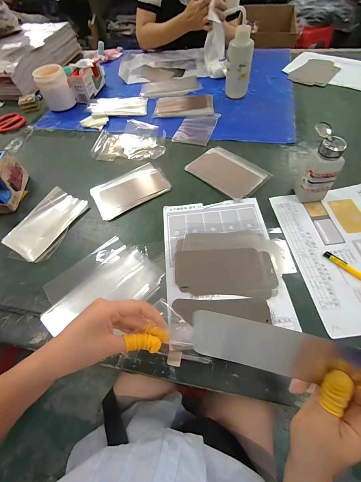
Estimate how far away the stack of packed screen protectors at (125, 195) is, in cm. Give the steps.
Edges: (96, 206), (163, 173)
True span ≈ 17.9 cm
Apparent span = sqrt((163 - 96)^2 + (206 - 173)^2) = 75 px
Focal length ≈ 230 px
Distance = focal length * true span / apparent span = 230 * 17.9 / 75 = 54.9 cm
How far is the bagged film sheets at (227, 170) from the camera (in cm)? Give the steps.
Edges: (184, 167), (271, 176)
True span ≈ 21.4 cm
Apparent span = sqrt((271 - 184)^2 + (176 - 167)^2) = 87 px
Distance = focal length * true span / apparent span = 230 * 21.4 / 87 = 56.6 cm
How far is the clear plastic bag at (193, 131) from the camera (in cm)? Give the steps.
Edges: (171, 140), (220, 114)
True span ≈ 16.2 cm
Apparent span = sqrt((220 - 171)^2 + (140 - 114)^2) = 55 px
Distance = focal length * true span / apparent span = 230 * 16.2 / 55 = 67.7 cm
